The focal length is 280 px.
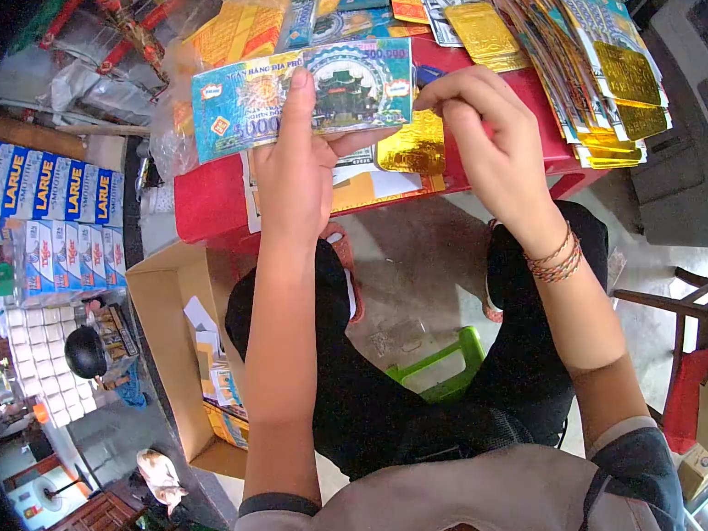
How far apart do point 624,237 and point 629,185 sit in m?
0.174

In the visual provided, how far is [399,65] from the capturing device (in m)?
0.143

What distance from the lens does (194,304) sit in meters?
0.902

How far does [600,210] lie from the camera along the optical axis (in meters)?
0.605

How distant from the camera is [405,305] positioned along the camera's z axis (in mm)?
750

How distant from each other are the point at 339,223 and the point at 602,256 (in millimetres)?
628

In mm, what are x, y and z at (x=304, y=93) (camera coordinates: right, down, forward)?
(-32, -104, 147)

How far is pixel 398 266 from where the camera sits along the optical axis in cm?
74.5

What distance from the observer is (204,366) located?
86.6cm

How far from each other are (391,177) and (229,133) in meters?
0.151

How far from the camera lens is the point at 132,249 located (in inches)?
34.81

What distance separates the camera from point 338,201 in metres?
0.270

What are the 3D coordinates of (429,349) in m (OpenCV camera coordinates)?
(0.205, 0.230, 0.734)

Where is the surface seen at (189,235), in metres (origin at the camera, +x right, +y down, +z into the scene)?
(-0.219, -0.041, 0.327)

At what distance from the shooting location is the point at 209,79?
137 millimetres
